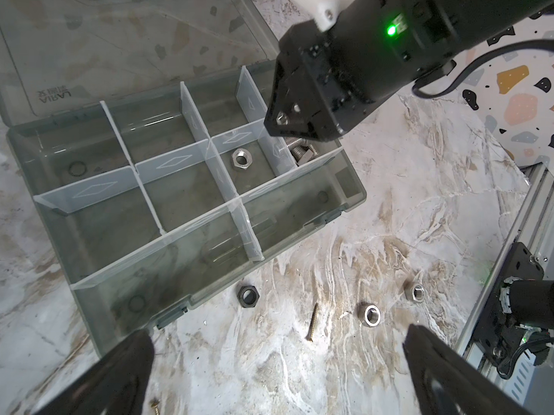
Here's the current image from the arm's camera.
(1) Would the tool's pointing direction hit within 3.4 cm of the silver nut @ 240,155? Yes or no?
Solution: no
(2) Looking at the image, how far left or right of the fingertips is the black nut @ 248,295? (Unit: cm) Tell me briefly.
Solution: Should be 3.3 cm to the left.
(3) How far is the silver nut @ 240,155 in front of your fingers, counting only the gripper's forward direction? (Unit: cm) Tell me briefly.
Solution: 24.9 cm in the pointing direction.
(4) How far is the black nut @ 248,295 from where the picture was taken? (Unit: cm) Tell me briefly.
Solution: Depth: 28.7 cm.
